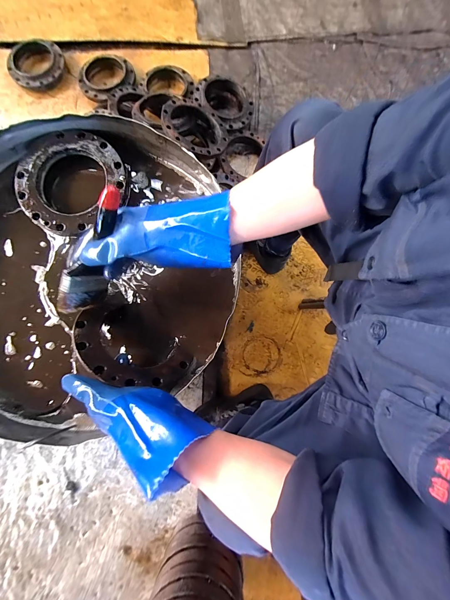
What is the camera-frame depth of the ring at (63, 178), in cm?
49.5
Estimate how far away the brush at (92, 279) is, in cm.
37.0
